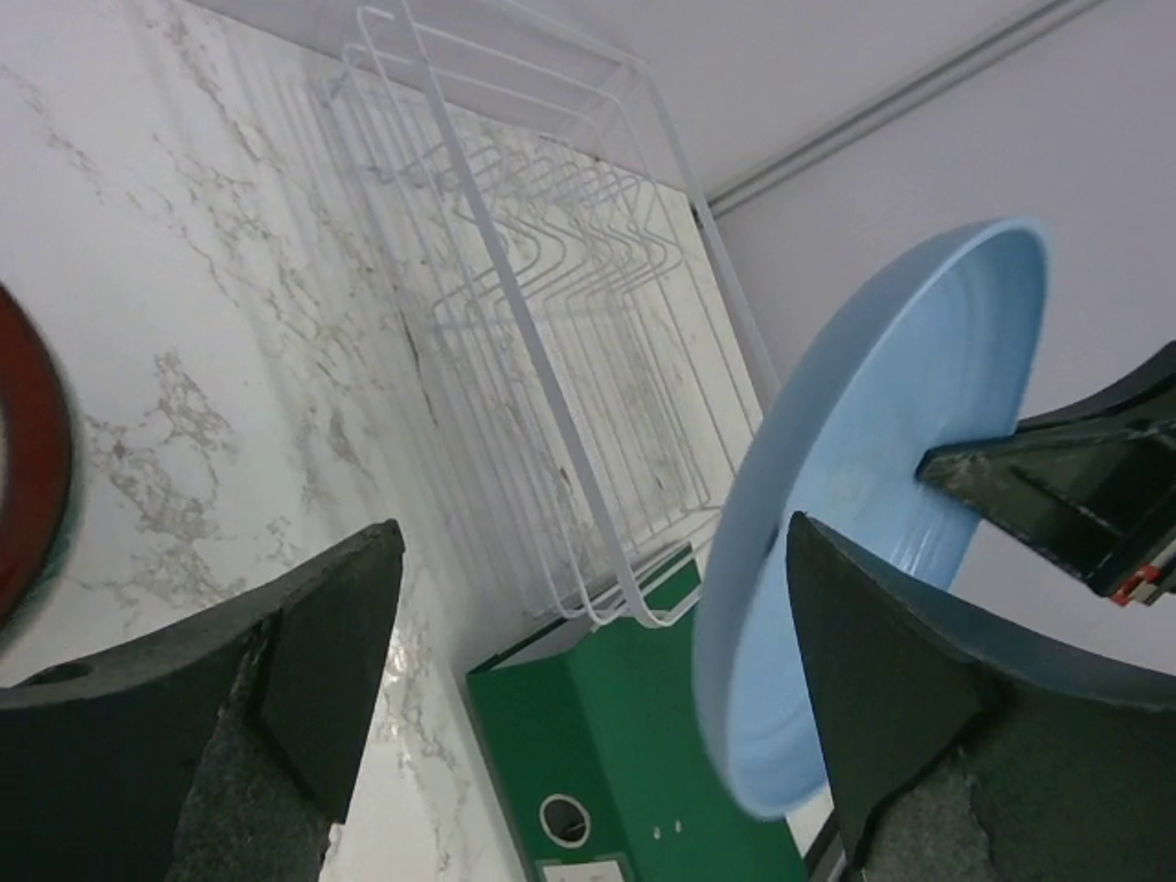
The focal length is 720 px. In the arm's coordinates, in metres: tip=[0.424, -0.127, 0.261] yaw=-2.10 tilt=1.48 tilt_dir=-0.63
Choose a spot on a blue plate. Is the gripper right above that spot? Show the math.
Blue plate: at (921, 366)
Where the gripper would land: (152, 704)
Offset right in the image ≈ 0.124 m
Offset up in the image ≈ 0.092 m
Image right, in the arm's axes = (cos(yaw), sin(yaw)) = (cos(-2.10), sin(-2.10)) = (-0.505, -0.863)
Image up, in the arm's axes = (-sin(yaw), cos(yaw)) = (0.863, -0.505)
Move = offset right × image right + offset up × image up = 0.124 × (-0.505, -0.863) + 0.092 × (0.863, -0.505) = (0.017, -0.153) m
New position = tip + move = (0.424, -0.127) + (0.017, -0.153) = (0.441, -0.280) m
Distance to move = √(0.017² + (-0.153)²) = 0.154 m
Lined up (within 0.02 m)? 0.154 ≥ 0.02, so no
